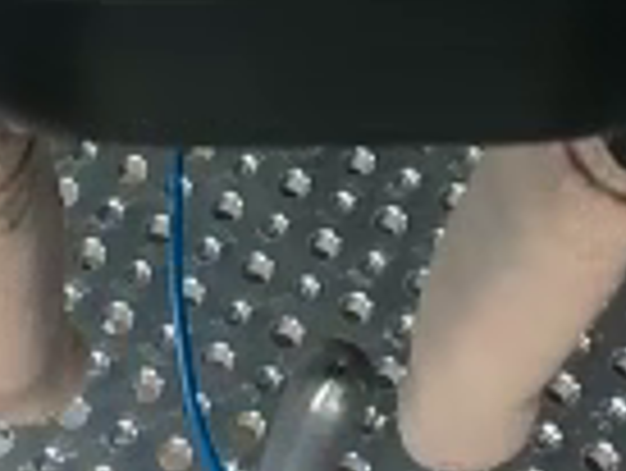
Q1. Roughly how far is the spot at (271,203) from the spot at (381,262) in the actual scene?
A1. 0.034 m

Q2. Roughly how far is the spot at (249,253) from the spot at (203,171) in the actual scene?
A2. 0.028 m

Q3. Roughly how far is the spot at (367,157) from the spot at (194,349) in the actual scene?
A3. 0.078 m

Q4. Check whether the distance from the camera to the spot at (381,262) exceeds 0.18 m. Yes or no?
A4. Yes

